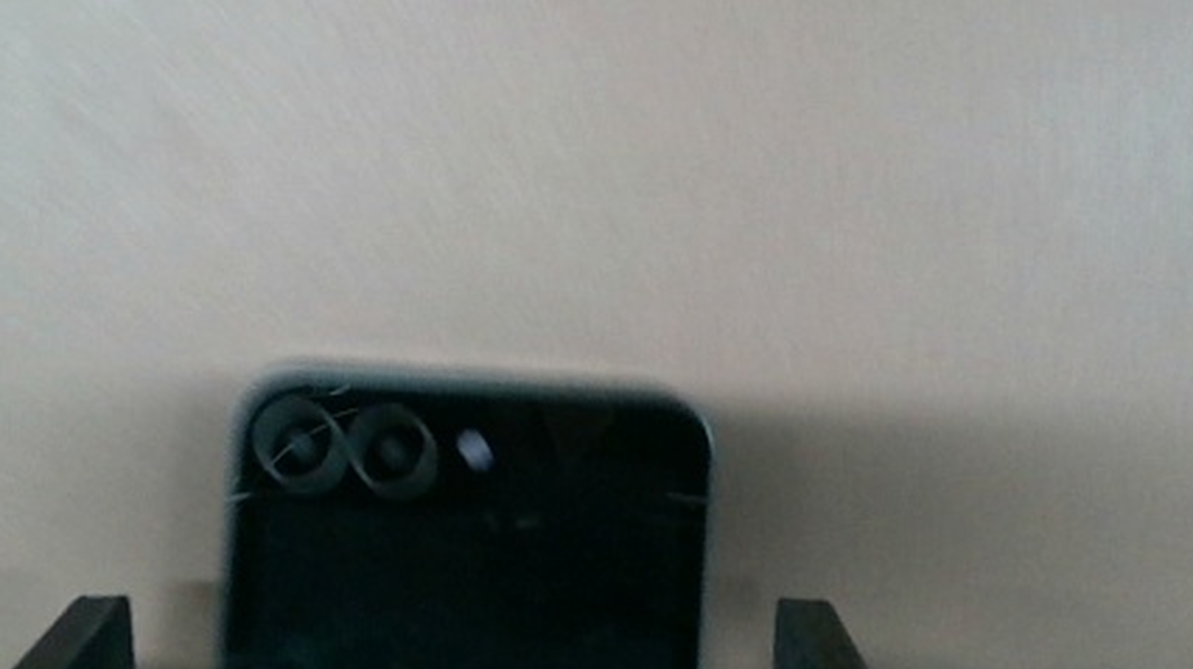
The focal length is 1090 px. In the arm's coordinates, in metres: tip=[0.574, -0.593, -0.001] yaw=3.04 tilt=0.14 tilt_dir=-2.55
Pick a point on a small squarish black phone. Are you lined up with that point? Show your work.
Small squarish black phone: pixel (463, 636)
Where the gripper would land: (455, 623)
Gap right in the picture ~ 0.001 m
Gap up in the picture ~ 0.001 m
Picture right, in the arm's axes = (cos(yaw), sin(yaw)) = (cos(3.04), sin(3.04)) = (-0.995, 0.101)
Picture up, in the arm's axes = (-sin(yaw), cos(yaw)) = (-0.101, -0.995)
Move = gap right * picture right + gap up * picture up = 0.001 * (-0.995, 0.101) + 0.001 * (-0.101, -0.995) = (-0.001, -0.001) m
New position = tip + move = (0.574, -0.593) + (-0.001, -0.001) = (0.573, -0.594) m
Distance to move = sqrt((-0.001)**2 + (-0.001)**2) = 0.001 m
Lined up (within 0.02 m)? 0.001 < 0.02, so yes
